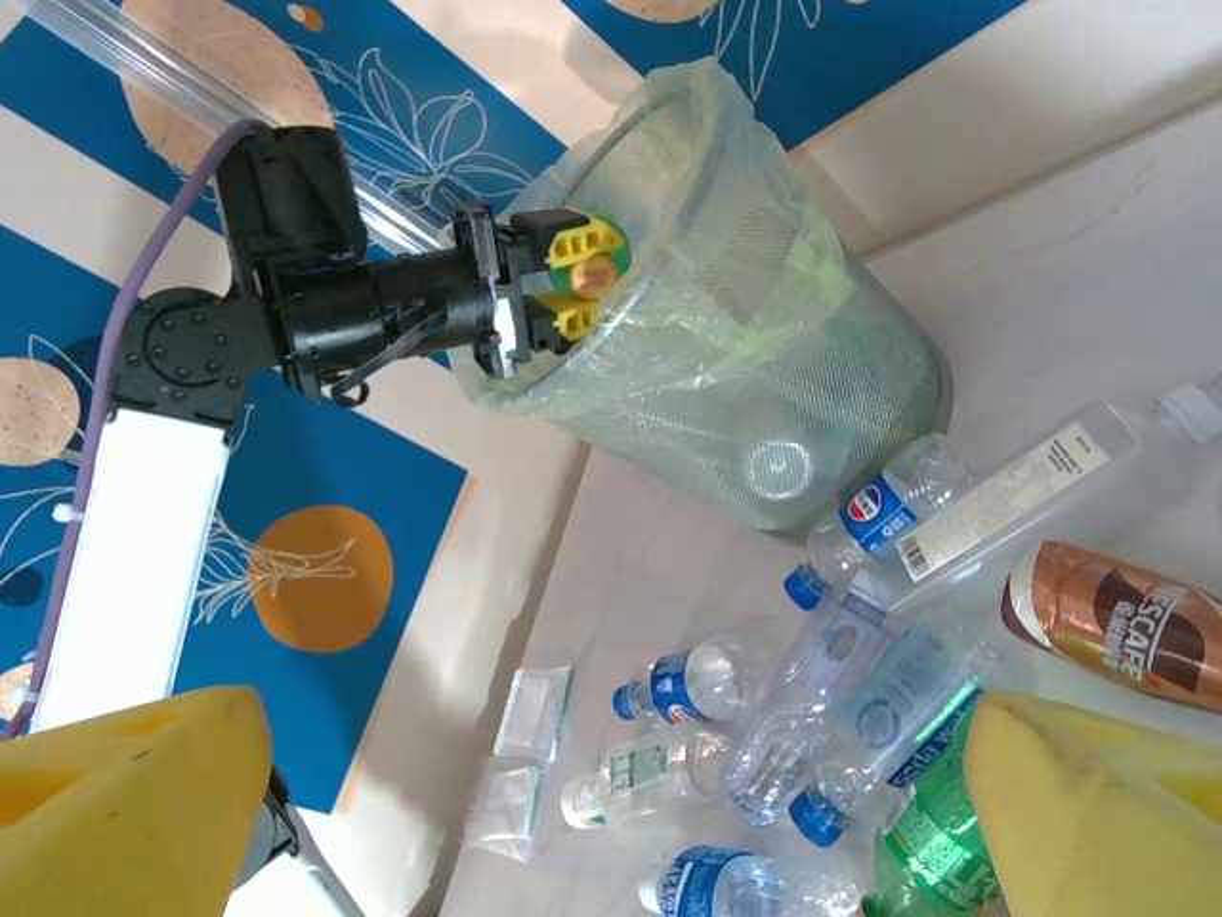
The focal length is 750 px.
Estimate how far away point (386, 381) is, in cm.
90.5
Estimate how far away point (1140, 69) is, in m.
0.529
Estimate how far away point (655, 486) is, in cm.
83.7
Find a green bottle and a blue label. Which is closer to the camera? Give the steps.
Green bottle: pixel (930, 854), depth: about 37.0 cm
Blue label: pixel (875, 514), depth: about 50.3 cm
Compare the depths: 37.0 < 50.3
Closer: green bottle
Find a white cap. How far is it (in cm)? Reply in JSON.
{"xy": [646, 889], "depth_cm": 51.5}
